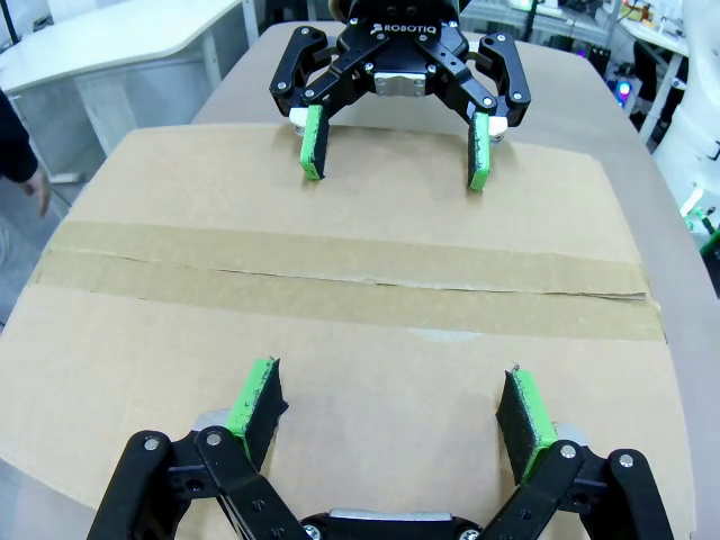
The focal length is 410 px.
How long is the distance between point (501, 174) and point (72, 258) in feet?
0.809

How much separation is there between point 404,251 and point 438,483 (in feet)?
0.333

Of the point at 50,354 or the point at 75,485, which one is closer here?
the point at 75,485

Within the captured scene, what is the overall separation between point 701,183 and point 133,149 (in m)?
0.703

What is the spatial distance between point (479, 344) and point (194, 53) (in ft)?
3.822

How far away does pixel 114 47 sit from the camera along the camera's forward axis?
2.345 ft

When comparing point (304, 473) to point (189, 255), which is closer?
point (304, 473)

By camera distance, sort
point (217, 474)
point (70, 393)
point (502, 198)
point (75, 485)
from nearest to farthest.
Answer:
point (217, 474) → point (75, 485) → point (70, 393) → point (502, 198)

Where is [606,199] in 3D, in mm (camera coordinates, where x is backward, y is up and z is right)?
(-208, 45, 146)

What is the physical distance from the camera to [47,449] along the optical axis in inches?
4.68

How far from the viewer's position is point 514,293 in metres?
0.169

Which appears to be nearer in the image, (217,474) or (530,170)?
(217,474)

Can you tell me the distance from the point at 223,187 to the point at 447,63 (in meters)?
0.146

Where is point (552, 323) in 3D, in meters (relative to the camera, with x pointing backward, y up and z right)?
(-0.159, -0.020, 0.082)

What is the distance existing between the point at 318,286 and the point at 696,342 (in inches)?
13.20

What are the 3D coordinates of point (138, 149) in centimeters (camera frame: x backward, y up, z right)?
(-24.1, 8.7, -15.1)

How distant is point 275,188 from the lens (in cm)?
21.3

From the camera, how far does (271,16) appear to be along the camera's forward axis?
2147 mm

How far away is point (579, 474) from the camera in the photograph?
8.3 cm

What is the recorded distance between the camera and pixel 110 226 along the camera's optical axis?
196 mm

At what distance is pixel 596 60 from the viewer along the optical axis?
115.9cm

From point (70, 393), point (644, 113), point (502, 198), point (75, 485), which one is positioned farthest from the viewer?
point (644, 113)

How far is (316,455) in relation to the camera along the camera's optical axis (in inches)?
5.10
